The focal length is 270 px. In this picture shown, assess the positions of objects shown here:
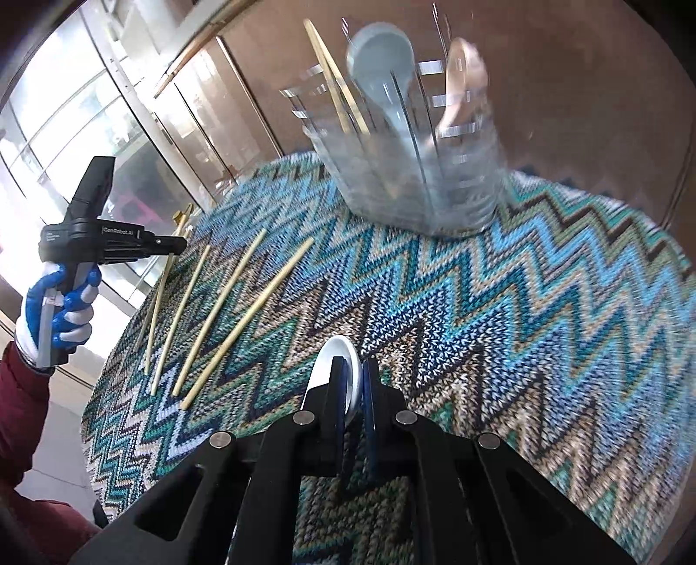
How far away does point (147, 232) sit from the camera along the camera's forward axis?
0.221 m

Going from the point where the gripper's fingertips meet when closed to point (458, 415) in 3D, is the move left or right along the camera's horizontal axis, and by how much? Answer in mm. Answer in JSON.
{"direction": "right", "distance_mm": 57}

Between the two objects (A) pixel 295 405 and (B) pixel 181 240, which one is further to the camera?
(B) pixel 181 240

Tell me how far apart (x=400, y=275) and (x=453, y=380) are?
3.32 inches

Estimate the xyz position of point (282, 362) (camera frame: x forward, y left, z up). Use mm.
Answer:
(183, 51, -48)

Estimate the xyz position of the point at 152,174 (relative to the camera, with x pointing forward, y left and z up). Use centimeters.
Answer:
(74.0, 78.0, 47.0)

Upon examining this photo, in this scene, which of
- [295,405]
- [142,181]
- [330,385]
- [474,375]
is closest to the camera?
[330,385]

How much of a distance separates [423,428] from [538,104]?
0.266m

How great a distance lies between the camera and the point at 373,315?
0.599 feet

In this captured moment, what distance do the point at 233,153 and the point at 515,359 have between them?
632mm

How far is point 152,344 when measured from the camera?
24.3 centimetres

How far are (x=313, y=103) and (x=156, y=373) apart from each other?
0.282m

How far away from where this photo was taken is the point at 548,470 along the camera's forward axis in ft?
0.304

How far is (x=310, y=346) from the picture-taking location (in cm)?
18.4

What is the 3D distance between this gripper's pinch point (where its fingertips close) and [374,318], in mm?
57

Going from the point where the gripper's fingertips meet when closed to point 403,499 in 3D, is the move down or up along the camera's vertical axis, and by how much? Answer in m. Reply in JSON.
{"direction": "down", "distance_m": 0.074}

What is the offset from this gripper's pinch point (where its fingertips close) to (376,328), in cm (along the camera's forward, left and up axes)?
(4.7, -1.4, 1.5)

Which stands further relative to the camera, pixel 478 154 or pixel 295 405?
pixel 295 405

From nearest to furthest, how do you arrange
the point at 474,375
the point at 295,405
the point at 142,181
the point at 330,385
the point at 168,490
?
the point at 168,490 → the point at 330,385 → the point at 474,375 → the point at 295,405 → the point at 142,181

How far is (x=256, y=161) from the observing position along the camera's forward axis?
0.484 meters

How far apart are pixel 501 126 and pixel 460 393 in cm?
24.3

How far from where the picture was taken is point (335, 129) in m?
0.161

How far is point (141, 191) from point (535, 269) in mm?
1186

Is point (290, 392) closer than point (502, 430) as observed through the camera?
No

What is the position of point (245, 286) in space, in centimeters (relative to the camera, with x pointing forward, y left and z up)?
(24.0, 10.4, 0.9)

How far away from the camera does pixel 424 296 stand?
0.178 metres

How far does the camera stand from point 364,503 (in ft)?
0.385
